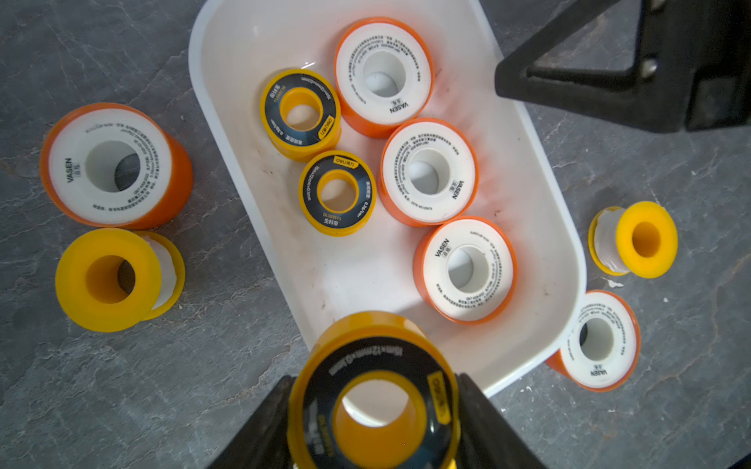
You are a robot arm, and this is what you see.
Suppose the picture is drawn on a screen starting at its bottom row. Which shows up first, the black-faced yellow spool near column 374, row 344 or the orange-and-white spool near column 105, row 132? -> the black-faced yellow spool
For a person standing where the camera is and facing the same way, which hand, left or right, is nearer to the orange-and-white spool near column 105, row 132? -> left
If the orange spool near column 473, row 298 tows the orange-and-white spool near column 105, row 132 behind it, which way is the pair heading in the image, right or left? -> right
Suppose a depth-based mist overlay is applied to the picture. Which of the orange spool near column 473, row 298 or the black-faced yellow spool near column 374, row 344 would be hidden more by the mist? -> the orange spool
